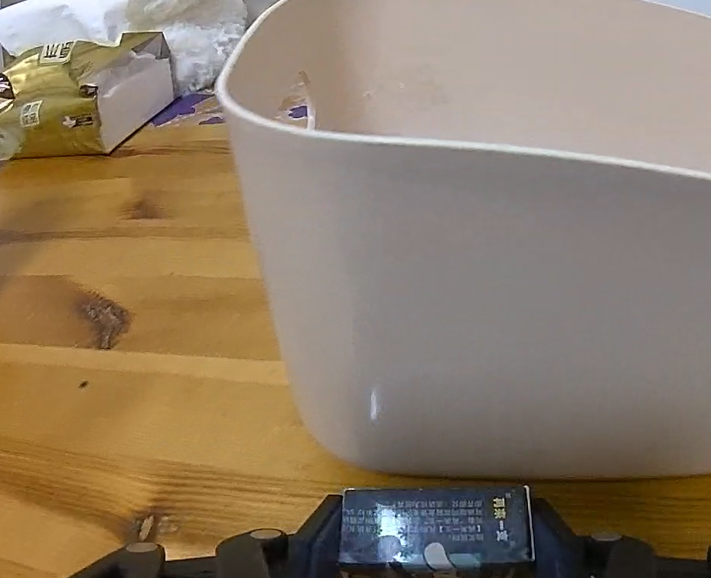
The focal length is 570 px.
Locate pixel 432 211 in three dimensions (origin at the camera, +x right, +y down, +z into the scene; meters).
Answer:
(0.012, -0.013, 0.092)

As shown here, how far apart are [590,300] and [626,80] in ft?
0.714

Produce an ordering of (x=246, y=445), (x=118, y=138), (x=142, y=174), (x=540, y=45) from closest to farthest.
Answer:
(x=246, y=445)
(x=540, y=45)
(x=142, y=174)
(x=118, y=138)

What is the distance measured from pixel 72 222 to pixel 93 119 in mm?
93

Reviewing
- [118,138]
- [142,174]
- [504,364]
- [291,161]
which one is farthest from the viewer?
[118,138]

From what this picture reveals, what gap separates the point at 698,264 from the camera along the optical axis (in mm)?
91

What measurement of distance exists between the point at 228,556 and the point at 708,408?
0.119 m

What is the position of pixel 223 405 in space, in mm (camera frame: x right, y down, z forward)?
(-49, 41, 202)

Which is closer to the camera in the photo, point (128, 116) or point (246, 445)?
point (246, 445)

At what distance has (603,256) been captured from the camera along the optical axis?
9.3 centimetres

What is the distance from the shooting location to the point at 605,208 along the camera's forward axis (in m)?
0.086

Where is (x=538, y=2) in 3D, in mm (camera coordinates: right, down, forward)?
(82, -143, 244)

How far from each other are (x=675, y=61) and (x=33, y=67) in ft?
1.449

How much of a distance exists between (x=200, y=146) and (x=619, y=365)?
1.069ft

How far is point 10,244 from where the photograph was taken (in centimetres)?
30.1

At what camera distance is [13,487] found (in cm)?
17.6

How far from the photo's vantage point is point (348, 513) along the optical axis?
13.5 centimetres

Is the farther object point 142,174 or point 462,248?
point 142,174

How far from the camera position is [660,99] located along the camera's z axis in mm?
264

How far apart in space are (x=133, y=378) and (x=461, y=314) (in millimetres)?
155

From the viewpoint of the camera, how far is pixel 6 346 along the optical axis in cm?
23.4

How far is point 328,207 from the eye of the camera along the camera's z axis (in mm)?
97

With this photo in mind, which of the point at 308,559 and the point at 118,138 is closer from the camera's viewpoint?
the point at 308,559
